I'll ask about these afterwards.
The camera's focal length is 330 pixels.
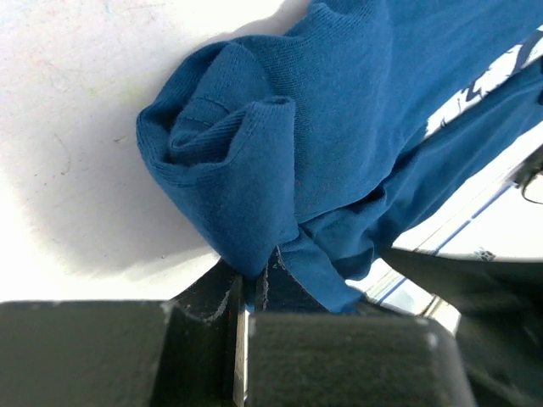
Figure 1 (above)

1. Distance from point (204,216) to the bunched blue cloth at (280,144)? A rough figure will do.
3 cm
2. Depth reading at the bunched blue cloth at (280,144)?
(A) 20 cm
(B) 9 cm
B
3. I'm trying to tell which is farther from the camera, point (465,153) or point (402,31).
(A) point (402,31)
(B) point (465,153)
B
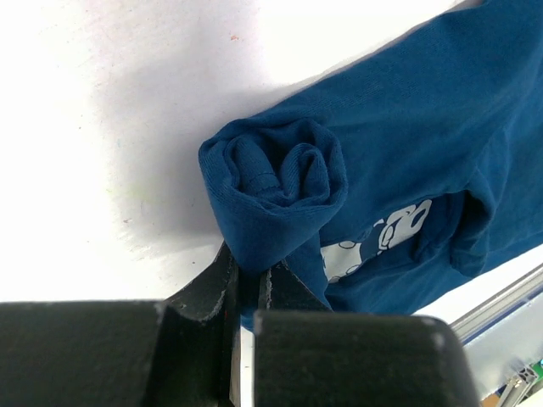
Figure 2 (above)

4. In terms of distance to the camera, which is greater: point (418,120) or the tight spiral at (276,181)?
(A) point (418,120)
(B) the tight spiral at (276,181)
A
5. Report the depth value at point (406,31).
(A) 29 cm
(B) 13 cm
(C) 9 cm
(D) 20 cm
B
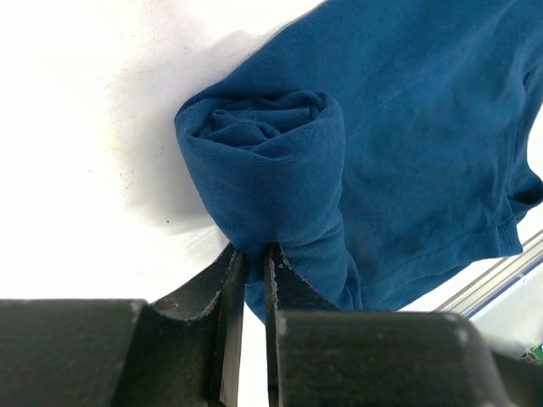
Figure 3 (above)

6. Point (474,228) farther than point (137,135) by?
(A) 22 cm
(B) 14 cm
B
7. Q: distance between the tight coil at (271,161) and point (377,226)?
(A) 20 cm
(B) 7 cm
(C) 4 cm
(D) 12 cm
D
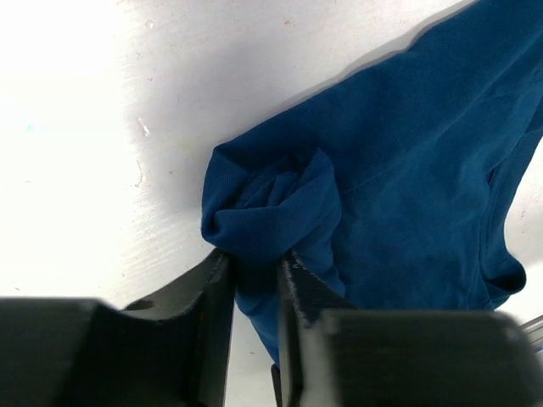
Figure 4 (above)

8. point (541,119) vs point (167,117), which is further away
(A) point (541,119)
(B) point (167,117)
A
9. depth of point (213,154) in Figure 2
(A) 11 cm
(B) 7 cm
A
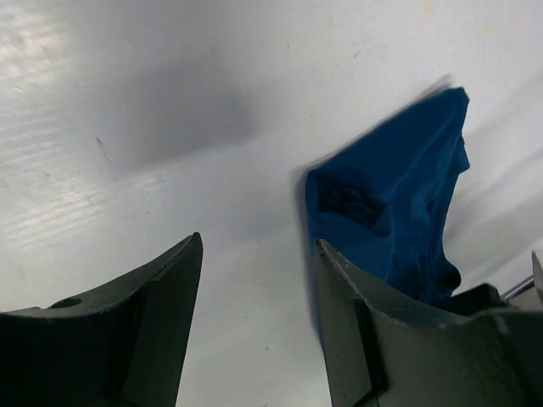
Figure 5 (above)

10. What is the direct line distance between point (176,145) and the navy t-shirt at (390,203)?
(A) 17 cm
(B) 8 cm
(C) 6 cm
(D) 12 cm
A
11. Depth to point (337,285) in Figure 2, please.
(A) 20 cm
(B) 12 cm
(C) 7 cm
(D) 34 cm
A
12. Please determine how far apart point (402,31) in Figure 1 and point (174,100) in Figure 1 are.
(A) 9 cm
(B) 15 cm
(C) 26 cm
A
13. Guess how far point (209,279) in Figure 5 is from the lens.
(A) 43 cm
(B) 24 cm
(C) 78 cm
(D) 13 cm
B
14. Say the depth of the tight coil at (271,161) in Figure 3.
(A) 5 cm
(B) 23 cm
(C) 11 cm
C
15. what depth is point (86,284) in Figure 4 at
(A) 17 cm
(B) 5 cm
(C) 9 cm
A
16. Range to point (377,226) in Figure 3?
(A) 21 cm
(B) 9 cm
A
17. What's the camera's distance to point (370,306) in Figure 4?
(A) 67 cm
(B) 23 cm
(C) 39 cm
B
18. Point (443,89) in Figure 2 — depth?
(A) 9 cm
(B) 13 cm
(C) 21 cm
B
